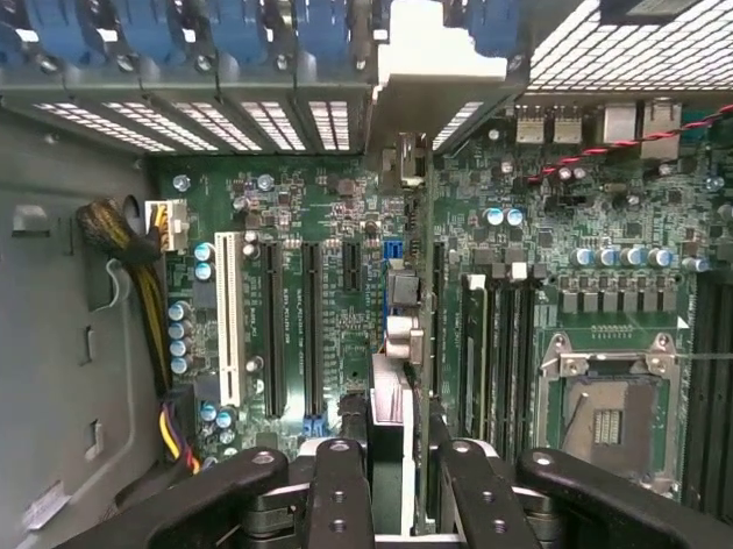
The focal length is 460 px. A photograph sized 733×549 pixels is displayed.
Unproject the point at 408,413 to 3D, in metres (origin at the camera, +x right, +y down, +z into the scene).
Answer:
(0.011, 0.037, 0.122)

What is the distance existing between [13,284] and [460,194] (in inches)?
7.36

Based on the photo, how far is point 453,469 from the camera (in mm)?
97

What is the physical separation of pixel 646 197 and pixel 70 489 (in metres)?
0.288

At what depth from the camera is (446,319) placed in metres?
0.237

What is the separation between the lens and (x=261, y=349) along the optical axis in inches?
9.26

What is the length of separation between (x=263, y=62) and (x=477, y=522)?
115 millimetres

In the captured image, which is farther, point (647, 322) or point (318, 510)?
point (647, 322)

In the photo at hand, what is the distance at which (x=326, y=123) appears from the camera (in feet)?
0.537

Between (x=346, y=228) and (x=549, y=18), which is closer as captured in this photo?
(x=549, y=18)

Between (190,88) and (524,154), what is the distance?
0.544 feet

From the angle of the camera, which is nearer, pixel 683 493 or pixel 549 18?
pixel 549 18

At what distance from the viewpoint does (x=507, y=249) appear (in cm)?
23.0

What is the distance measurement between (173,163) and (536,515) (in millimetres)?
215

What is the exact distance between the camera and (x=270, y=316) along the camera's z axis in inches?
9.18

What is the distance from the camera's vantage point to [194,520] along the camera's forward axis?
0.268ft

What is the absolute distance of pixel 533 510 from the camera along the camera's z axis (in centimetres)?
9.5

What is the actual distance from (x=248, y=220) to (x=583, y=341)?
18.5cm

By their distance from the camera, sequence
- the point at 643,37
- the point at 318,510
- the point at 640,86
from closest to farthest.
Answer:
the point at 318,510 < the point at 643,37 < the point at 640,86

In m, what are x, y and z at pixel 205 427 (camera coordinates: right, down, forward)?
(-0.082, 0.078, 0.230)

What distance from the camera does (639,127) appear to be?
0.205m

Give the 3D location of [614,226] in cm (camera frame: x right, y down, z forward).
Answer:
(12.8, -2.5, 23.5)

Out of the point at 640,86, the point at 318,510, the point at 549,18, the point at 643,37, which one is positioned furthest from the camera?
the point at 640,86
